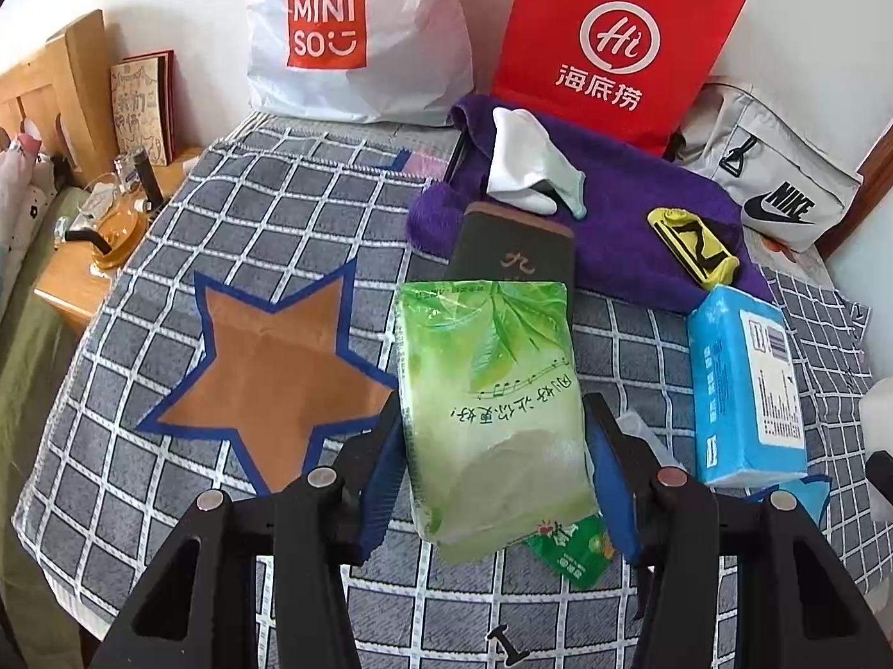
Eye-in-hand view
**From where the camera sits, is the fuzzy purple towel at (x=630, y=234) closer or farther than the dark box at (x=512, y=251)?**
farther

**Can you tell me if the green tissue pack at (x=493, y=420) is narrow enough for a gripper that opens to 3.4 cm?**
No

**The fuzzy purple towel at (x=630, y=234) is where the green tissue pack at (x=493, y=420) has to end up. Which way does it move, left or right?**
right

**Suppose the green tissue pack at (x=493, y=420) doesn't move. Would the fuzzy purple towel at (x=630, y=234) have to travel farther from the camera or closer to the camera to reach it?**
closer

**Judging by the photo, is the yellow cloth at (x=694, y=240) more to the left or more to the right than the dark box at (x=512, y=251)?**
right

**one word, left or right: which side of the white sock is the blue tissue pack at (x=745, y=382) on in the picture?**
right

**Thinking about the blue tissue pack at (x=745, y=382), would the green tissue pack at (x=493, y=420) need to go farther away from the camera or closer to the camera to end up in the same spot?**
farther

